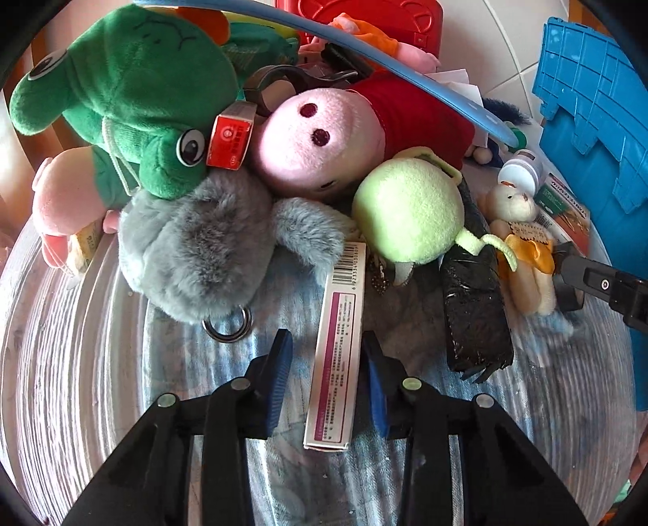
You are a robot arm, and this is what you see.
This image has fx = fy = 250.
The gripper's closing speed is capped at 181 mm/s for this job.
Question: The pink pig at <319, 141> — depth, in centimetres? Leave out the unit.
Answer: 9.2

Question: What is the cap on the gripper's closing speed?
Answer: 181 mm/s

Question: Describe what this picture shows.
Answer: A two-jawed black gripper reaches toward a pile of soft toys, small boxes and other odds and ends on a round, shiny surface.

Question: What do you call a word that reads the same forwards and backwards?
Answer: It is called a palindrome.

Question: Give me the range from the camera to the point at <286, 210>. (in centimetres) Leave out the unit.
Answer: 11.4

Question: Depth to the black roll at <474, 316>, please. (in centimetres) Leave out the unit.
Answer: 9.7

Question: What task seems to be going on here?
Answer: Picking up an item from a cluttered pile

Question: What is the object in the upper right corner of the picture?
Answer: It is a blue plastic basket or crate.

